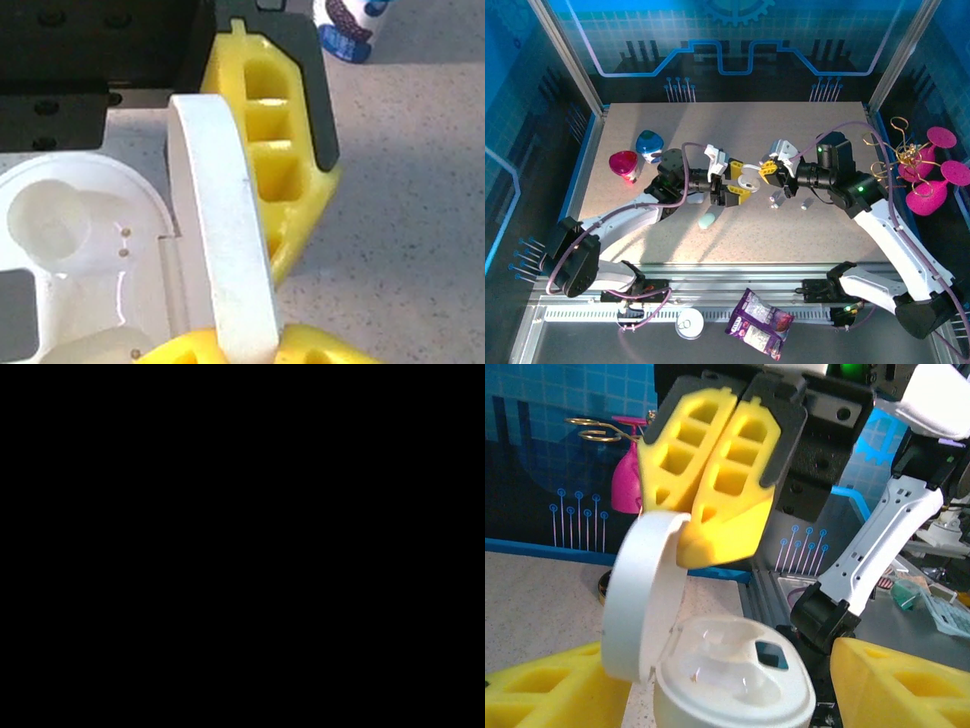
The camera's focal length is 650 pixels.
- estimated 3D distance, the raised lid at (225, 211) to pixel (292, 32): 2.9 in
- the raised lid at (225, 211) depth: 3.6 in
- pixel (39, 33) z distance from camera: 6.1 in
